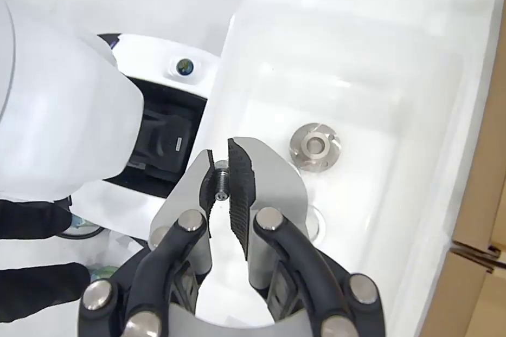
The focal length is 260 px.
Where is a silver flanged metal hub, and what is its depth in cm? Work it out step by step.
Location: (315, 146)
Opposite edges: (291, 156), (339, 139)
Span in pixels = sqrt((339 - 291)**2 + (156 - 139)**2) = 51 px
Actual span ~ 5.6 cm
Distance from the camera = focal length * actual span / span in pixels = 260 * 5.6 / 51 = 28.5 cm
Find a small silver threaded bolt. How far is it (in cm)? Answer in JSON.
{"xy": [221, 179], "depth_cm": 12.4}
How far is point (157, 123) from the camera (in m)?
0.773
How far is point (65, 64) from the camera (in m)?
0.262
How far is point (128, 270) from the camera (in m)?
0.079
